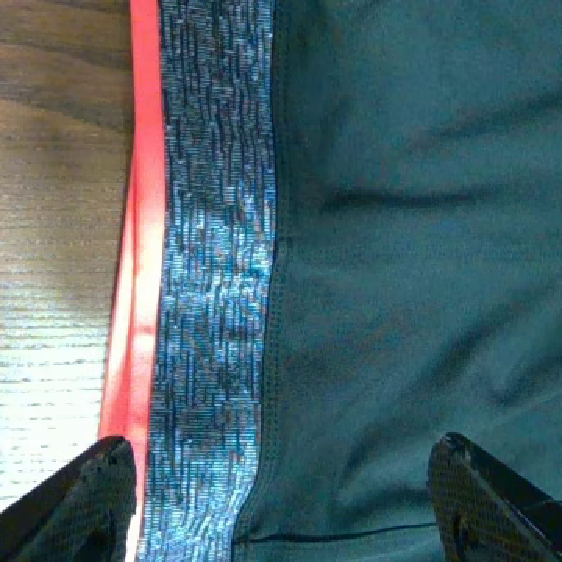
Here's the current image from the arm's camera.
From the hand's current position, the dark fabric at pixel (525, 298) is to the right.
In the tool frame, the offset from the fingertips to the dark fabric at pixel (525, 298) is 0.104 m right, 0.030 m down and 0.122 m forward.
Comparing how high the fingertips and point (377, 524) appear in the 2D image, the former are higher.
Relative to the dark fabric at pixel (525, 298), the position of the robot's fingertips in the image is lower.
